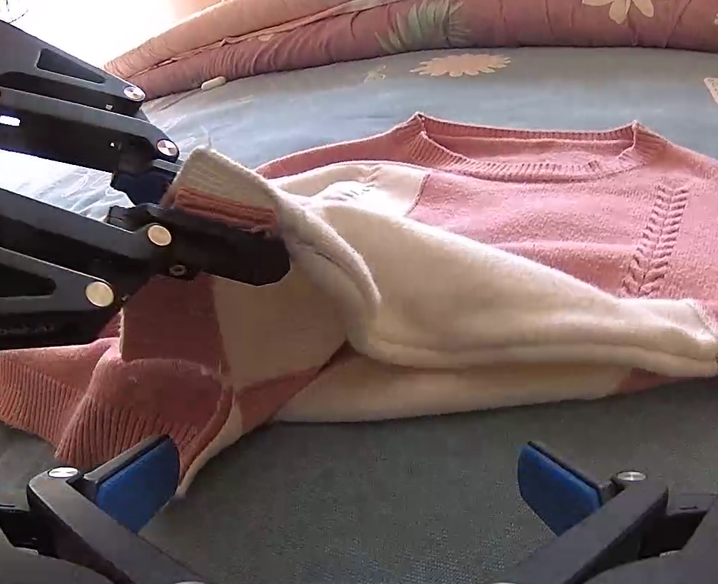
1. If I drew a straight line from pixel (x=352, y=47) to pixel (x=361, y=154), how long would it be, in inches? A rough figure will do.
Approximately 23 in.
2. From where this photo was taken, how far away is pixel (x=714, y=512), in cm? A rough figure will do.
About 6 cm.
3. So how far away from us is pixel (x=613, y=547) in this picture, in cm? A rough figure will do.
Maybe 6 cm.
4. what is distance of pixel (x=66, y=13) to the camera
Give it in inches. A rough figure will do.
Estimated at 64 in.
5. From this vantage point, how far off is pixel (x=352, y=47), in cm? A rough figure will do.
About 93 cm from the camera.
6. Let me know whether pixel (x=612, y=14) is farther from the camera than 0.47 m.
Yes
